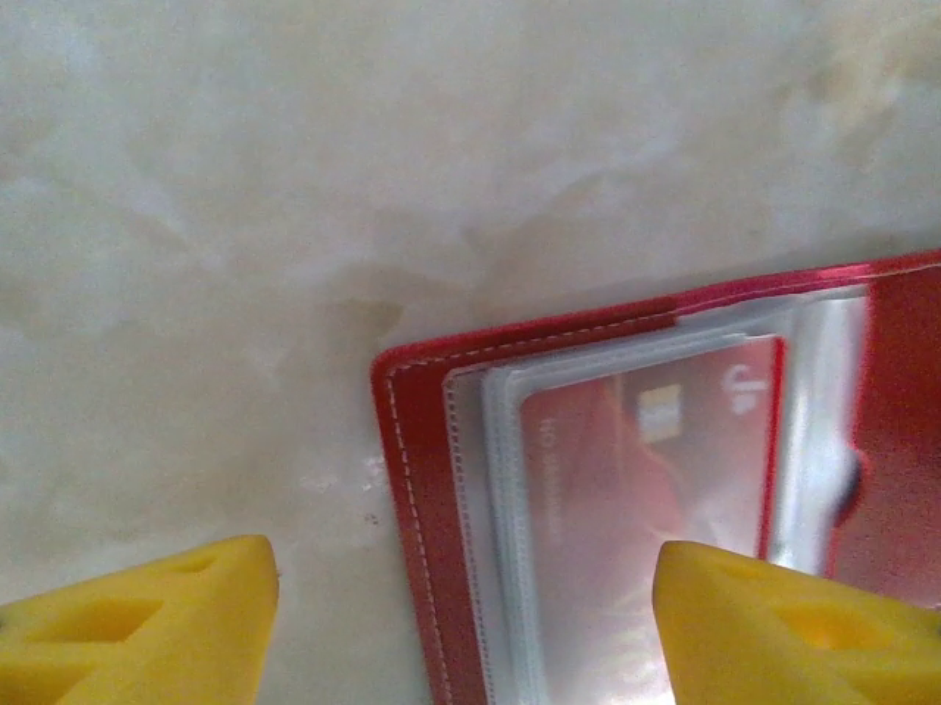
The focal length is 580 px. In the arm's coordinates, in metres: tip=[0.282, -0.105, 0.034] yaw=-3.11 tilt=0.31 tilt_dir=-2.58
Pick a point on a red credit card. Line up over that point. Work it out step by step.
Red credit card: pixel (644, 456)
Spot straight below the gripper: (435, 497)
Error right in the picture: about 0.044 m
Error up in the picture: about 0.006 m
Picture right, in the arm's axes = (cos(yaw), sin(yaw)) = (cos(-3.11), sin(-3.11)) = (-1.000, -0.032)
Picture up, in the arm's axes = (-sin(yaw), cos(yaw)) = (0.032, -1.000)
Move = error right * picture right + error up * picture up = 0.044 * (-1.000, -0.032) + 0.006 * (0.032, -1.000) = (-0.044, -0.007) m
Goal = tip + move = (0.282, -0.105) + (-0.044, -0.007) = (0.238, -0.112) m
Distance to move = sqrt((-0.044)^2 + (-0.007)^2) = 0.045 m
Lined up before moving (within 0.02 m)? 0.045 >= 0.02, so no
